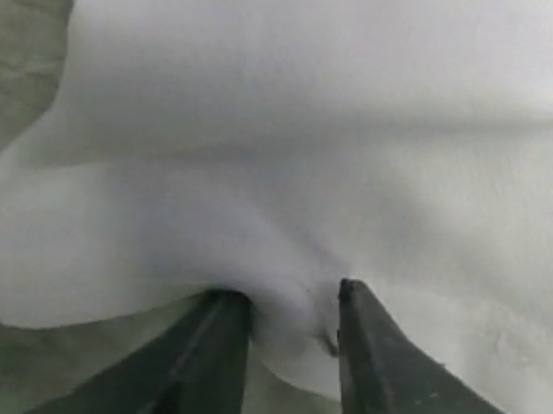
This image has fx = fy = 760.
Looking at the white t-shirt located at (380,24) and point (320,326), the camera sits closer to the white t-shirt located at (380,24).
